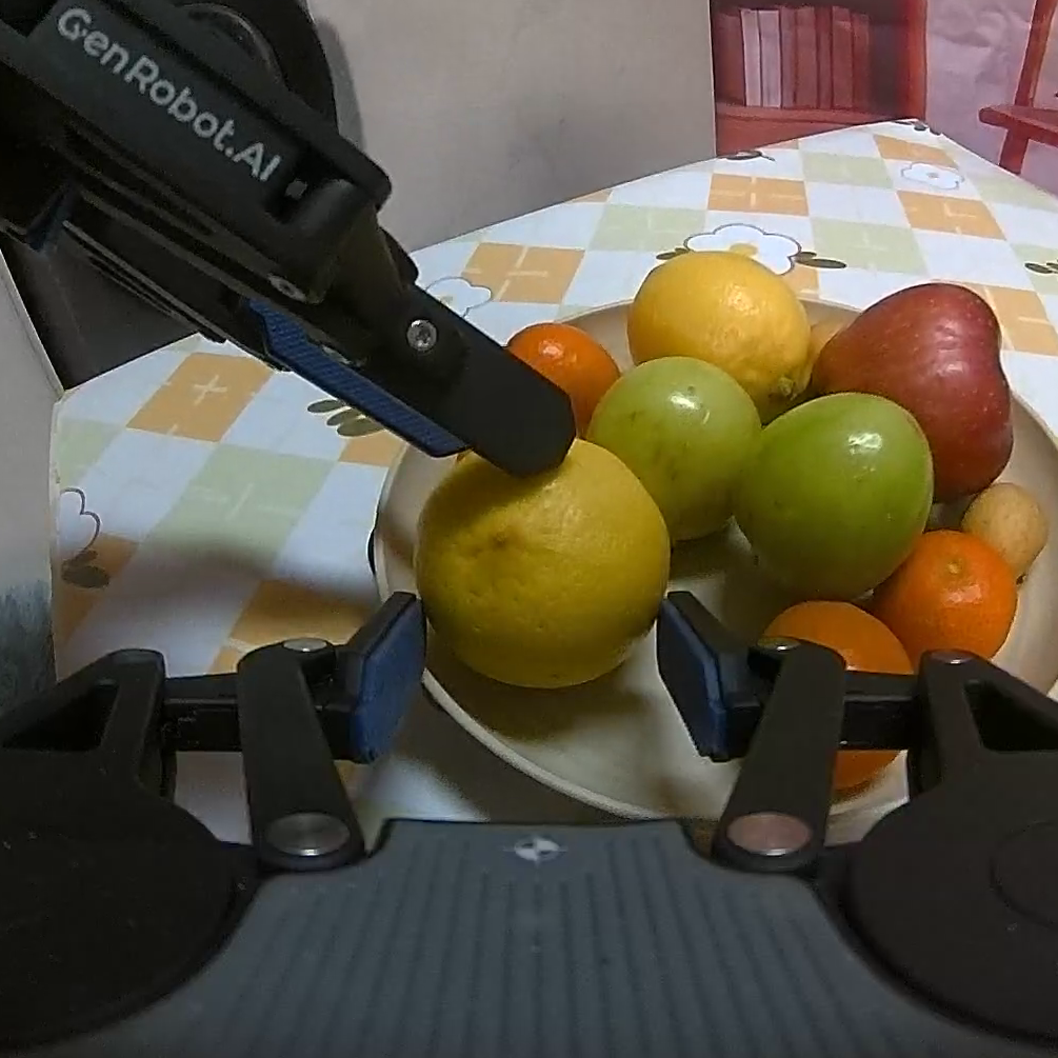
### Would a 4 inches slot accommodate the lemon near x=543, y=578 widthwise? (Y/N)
Y

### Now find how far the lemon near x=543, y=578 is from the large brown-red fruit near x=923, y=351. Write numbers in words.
five inches

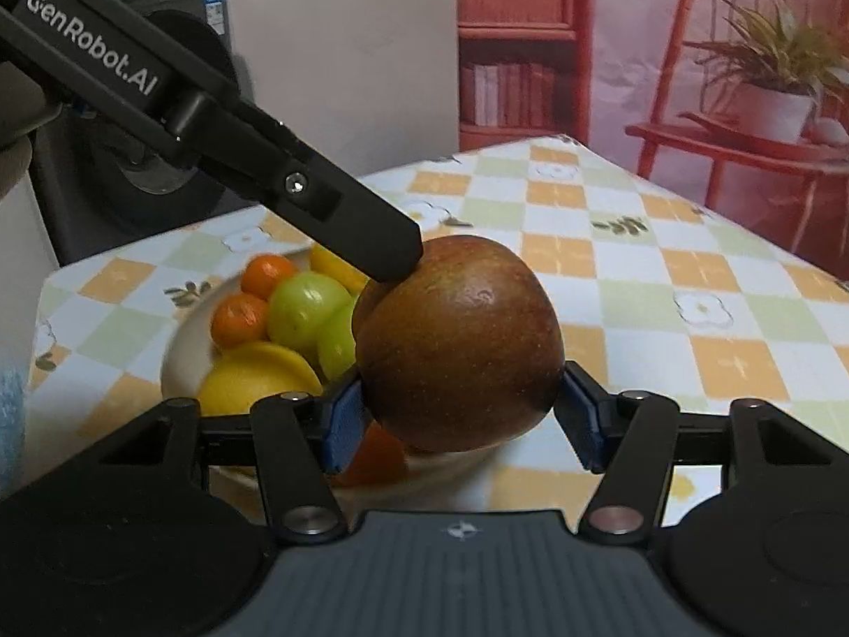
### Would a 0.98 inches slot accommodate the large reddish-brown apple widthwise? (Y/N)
N

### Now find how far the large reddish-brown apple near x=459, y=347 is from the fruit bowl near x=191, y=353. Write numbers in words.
eight inches

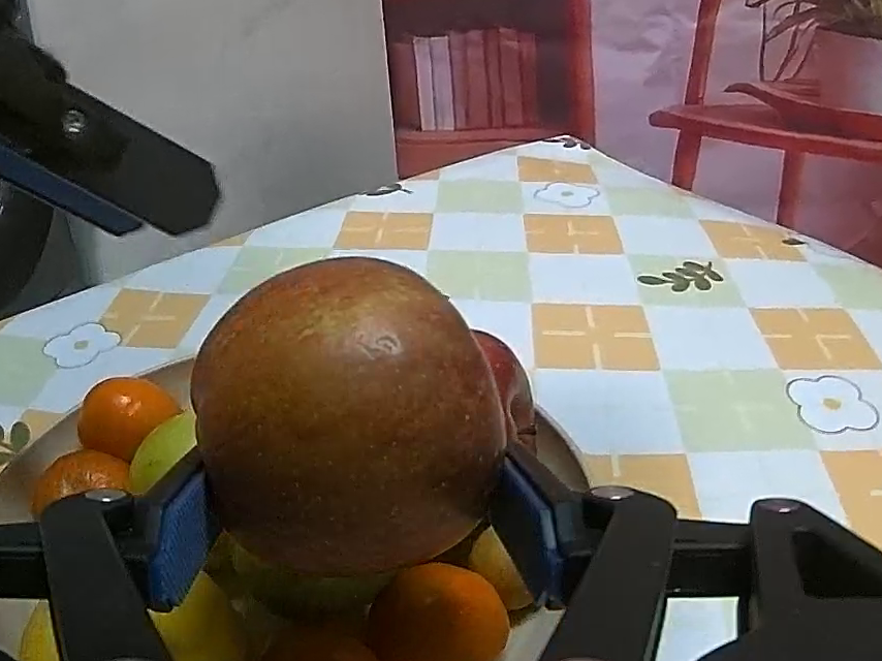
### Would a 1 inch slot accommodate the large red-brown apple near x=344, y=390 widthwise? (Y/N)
N

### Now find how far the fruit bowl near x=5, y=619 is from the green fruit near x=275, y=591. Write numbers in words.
three inches

